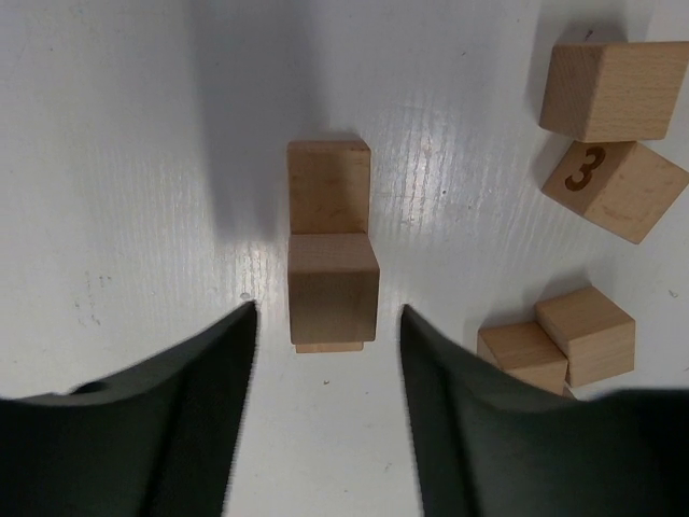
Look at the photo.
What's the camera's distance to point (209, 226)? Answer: 16.9 centimeters
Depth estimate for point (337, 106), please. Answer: 15.3 centimeters
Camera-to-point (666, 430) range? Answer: 3.2 centimeters
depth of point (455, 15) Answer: 14.3 centimeters
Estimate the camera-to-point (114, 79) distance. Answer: 14.2 centimeters
